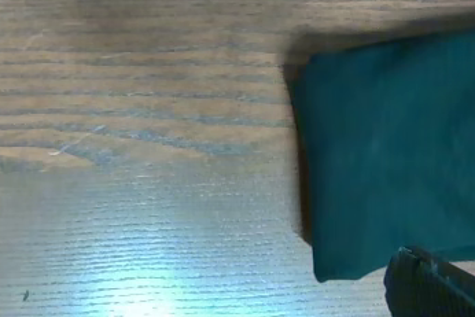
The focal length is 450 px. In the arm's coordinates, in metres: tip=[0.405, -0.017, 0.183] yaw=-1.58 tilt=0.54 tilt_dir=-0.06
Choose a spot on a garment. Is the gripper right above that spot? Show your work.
Garment: at (456, 126)
Spot straight below the gripper: (166, 191)
Error right in the picture ≈ 0.179 m
Error up in the picture ≈ 0.043 m
Picture right, in the arm's axes = (cos(yaw), sin(yaw)) = (cos(-1.58), sin(-1.58)) = (-0.009, -1.000)
Picture up, in the arm's axes = (-sin(yaw), cos(yaw)) = (1.000, -0.009)
Move = error right · picture right + error up · picture up = 0.179 · (-0.009, -1.000) + 0.043 · (1.000, -0.009) = (0.041, -0.179) m
New position = tip + move = (0.405, -0.017) + (0.041, -0.179) = (0.446, -0.196) m
Length of the move = √(0.041² + (-0.179)²) = 0.184 m
Lined up (within 0.02 m)? 0.184 ≥ 0.02, so no
